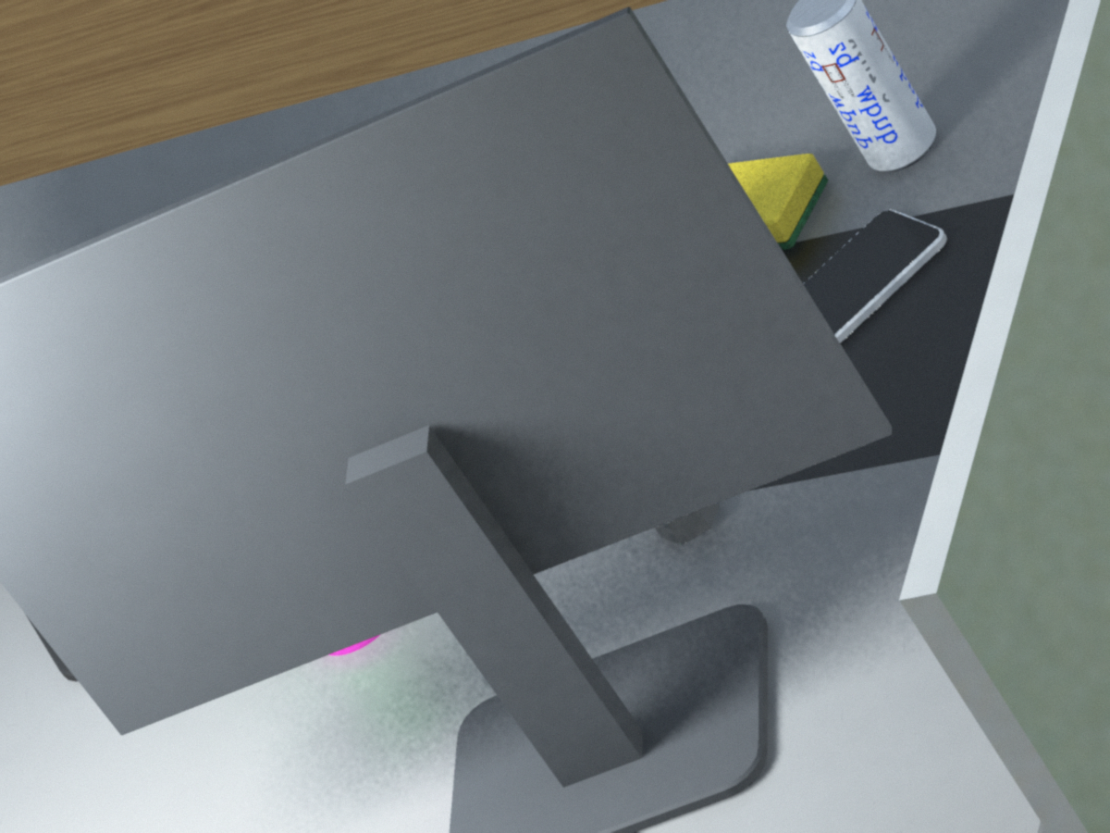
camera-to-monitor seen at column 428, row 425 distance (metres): 2.7
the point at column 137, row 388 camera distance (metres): 2.7
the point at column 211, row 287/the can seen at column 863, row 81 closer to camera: point at column 211, row 287
